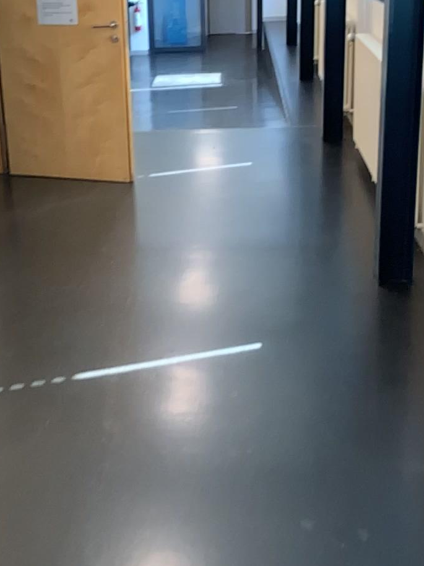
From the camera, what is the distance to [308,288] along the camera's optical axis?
4506 mm

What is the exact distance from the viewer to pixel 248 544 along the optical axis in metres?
2.72

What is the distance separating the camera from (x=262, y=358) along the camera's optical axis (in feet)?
12.6

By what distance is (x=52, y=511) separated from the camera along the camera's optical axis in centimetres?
288

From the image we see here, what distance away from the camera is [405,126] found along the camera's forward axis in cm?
463

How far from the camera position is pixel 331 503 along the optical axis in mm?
2907

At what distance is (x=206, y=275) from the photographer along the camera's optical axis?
15.5 feet

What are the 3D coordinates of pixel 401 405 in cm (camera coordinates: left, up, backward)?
(-64, -42, -346)

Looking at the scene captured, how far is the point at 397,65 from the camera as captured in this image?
4.26 metres

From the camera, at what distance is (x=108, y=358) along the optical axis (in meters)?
3.87
